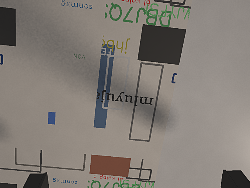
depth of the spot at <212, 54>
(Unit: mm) 157 mm.
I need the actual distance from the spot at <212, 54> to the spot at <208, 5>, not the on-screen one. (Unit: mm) 30 mm.
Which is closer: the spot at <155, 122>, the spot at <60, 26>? The spot at <60, 26>.
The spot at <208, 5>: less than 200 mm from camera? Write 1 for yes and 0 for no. 1
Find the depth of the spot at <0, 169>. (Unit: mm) 171 mm.
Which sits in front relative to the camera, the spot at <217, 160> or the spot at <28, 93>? The spot at <28, 93>.
